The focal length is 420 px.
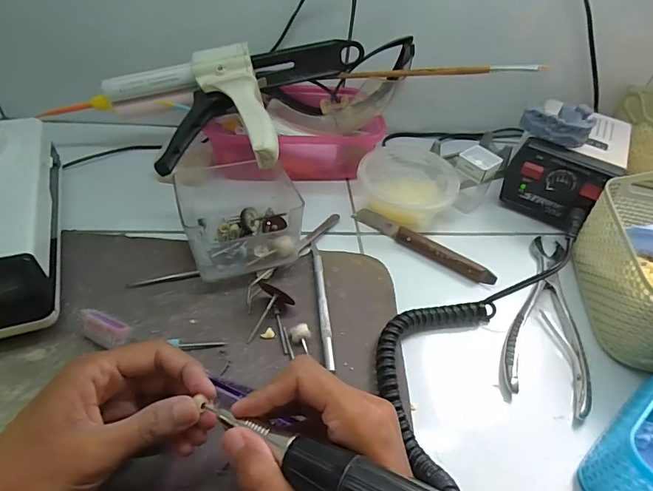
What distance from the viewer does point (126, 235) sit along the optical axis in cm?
39.8

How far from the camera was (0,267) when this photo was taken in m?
0.28

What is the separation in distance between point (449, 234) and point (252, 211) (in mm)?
204

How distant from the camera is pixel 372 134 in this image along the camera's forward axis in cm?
47.2

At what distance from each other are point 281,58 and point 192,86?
0.310 ft

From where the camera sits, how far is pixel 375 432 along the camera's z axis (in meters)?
0.21

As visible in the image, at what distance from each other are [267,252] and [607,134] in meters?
0.38

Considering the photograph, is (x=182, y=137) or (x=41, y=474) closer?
(x=41, y=474)

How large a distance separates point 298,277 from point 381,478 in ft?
0.72

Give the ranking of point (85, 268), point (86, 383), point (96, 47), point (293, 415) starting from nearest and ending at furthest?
1. point (86, 383)
2. point (293, 415)
3. point (85, 268)
4. point (96, 47)

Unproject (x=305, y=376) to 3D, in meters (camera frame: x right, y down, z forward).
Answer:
(-0.011, 0.067, 0.216)

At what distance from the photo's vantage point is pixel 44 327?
1.006 feet

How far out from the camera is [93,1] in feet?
1.76

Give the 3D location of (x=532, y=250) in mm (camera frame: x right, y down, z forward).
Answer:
(210, 5, 433)

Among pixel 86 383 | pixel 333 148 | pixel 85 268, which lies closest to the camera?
pixel 86 383

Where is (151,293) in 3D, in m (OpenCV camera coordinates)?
(-0.147, 0.041, 0.357)

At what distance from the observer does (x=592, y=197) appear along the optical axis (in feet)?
1.37

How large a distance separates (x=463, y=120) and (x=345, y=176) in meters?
0.20

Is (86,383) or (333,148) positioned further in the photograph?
(333,148)

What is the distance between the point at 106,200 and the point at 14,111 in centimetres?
19.1

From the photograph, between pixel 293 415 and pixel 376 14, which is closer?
pixel 293 415

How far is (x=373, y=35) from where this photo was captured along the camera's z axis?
54.6cm

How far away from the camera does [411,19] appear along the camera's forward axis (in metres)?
0.57
